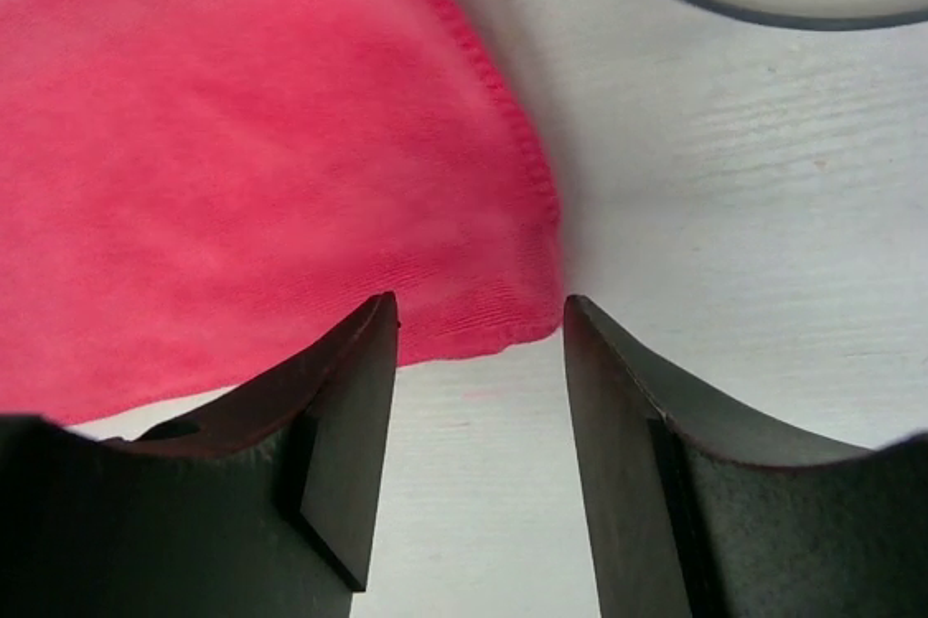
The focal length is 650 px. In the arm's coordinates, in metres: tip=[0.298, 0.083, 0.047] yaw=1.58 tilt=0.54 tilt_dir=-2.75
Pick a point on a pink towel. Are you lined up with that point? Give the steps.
Pink towel: at (231, 124)
Spot straight below the gripper: (503, 262)
Gap right in the picture ≈ -0.073 m
Gap up in the picture ≈ 0.036 m
Picture right, in the arm's axes = (cos(yaw), sin(yaw)) = (cos(1.58), sin(1.58)) = (-0.009, 1.000)
Picture up, in the arm's axes = (-sin(yaw), cos(yaw)) = (-1.000, -0.009)
Move = gap right * picture right + gap up * picture up = -0.073 * (-0.009, 1.000) + 0.036 * (-1.000, -0.009) = (-0.035, -0.073) m
New position = tip + move = (0.298, 0.083) + (-0.035, -0.073) = (0.263, 0.010) m
Distance to move = sqrt((-0.035)^2 + (-0.073)^2) = 0.081 m
Lined up (within 0.02 m)? 0.081 >= 0.02, so no
